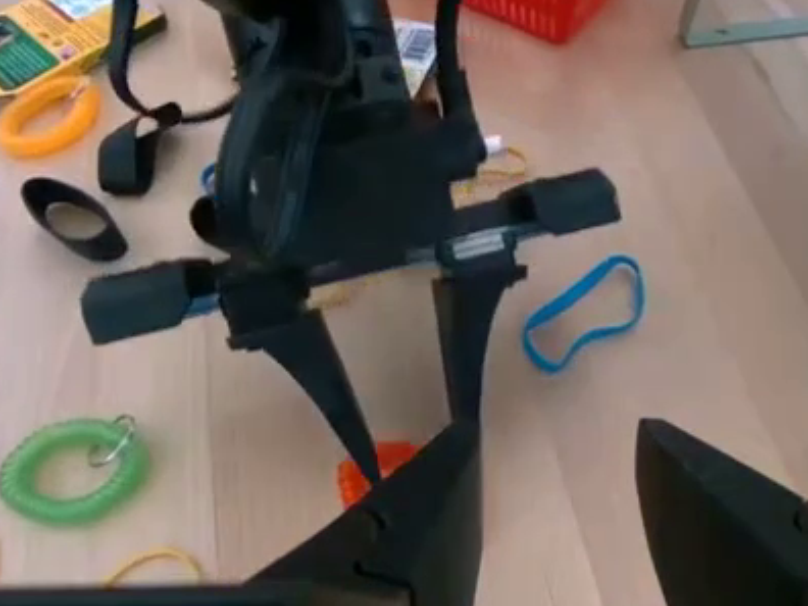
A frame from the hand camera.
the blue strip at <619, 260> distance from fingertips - 22.6 cm
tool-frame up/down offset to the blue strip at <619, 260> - down 2.3 cm
